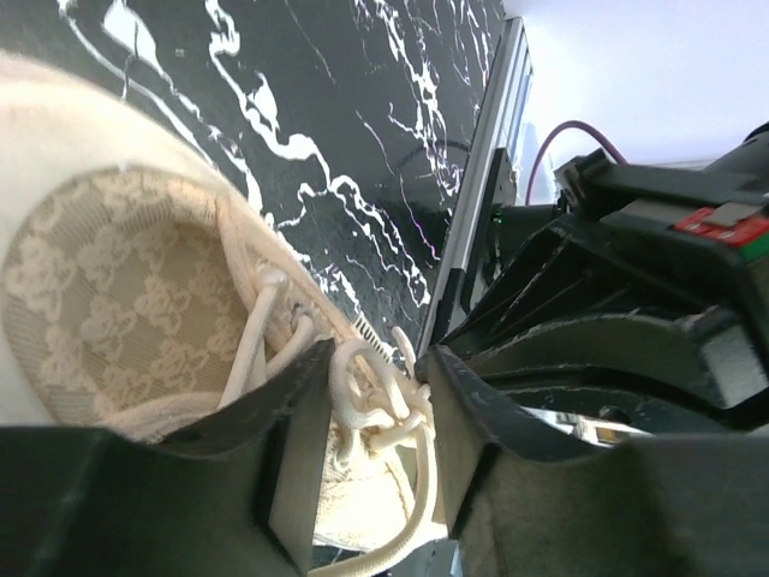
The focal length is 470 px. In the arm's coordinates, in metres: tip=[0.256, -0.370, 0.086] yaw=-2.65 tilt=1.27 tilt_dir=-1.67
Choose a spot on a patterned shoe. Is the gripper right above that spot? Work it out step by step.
Patterned shoe: pixel (109, 277)
Spot straight below the gripper: (380, 353)
Gap right in the picture: about -0.066 m
Gap up in the picture: about 0.019 m
Picture right, in the arm's axes = (cos(yaw), sin(yaw)) = (cos(-2.65), sin(-2.65)) = (-0.882, -0.472)
Picture up, in the arm's axes = (-sin(yaw), cos(yaw)) = (0.472, -0.882)
Move = gap right * picture right + gap up * picture up = -0.066 * (-0.882, -0.472) + 0.019 * (0.472, -0.882) = (0.067, 0.014) m
Goal = tip + move = (0.256, -0.370) + (0.067, 0.014) = (0.323, -0.356) m
Distance to move = sqrt(0.067^2 + 0.014^2) = 0.068 m
Lined up (within 0.02 m)? 0.068 >= 0.02, so no
